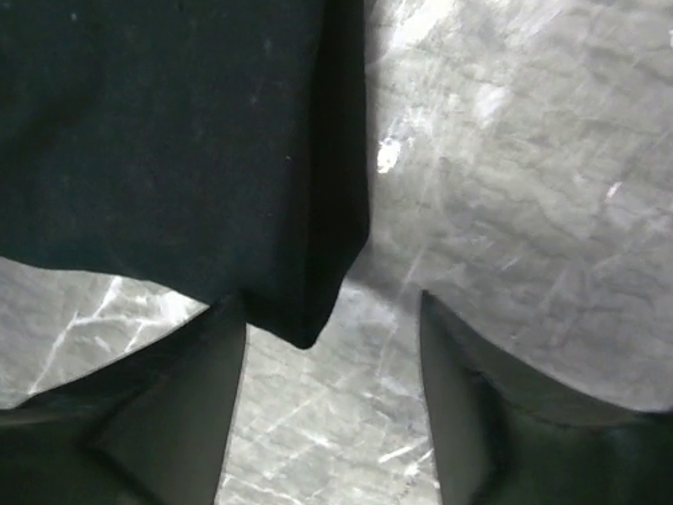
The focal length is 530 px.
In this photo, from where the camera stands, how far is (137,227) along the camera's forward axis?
0.189 meters

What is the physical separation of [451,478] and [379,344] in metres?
0.083

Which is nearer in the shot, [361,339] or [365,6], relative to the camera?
[365,6]

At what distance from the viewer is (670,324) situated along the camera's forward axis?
138 millimetres

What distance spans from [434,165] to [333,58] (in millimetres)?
40

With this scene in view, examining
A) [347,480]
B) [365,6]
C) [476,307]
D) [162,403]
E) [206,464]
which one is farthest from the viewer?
[347,480]

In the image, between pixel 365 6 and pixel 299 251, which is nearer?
pixel 365 6

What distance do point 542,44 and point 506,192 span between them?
3.8cm

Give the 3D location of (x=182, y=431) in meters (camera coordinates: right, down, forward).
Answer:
(-0.027, 0.031, 0.093)

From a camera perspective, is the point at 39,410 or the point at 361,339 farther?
the point at 361,339

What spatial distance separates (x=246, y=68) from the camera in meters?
0.147

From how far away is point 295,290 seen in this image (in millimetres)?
168

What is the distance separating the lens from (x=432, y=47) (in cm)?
13.5

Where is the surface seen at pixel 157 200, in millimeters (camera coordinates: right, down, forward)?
(-61, -18, 180)

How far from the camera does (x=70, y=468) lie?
58 millimetres

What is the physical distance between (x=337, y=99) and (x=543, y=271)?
0.075 m

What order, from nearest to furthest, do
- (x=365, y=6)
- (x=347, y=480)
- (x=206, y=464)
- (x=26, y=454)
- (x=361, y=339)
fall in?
(x=26, y=454) < (x=206, y=464) < (x=365, y=6) < (x=361, y=339) < (x=347, y=480)

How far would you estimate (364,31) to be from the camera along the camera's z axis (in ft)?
0.459

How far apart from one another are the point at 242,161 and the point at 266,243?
0.026m

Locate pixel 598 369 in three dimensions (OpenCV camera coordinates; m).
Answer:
(0.076, 0.034, 0.151)

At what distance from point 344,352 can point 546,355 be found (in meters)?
0.067

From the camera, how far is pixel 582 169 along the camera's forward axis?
0.433 ft

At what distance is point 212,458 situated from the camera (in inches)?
4.39
